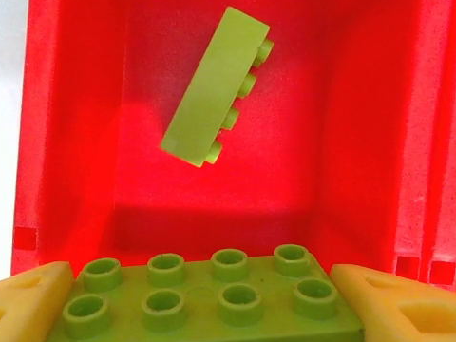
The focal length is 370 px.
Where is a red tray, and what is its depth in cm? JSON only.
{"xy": [347, 156], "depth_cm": 14.7}
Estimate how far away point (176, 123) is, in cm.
14.9
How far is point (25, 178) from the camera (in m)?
0.107
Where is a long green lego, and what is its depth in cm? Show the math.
Location: (239, 46)
Edges: (183, 159), (253, 19)
Apparent size = √((253 - 183)² + (159 - 19)²) = 157 px
Real size ≈ 6.1 cm
Depth = focal length × real size / apparent size = 370 × 6.1 / 157 = 14.4 cm
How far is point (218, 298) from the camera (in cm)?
7.6
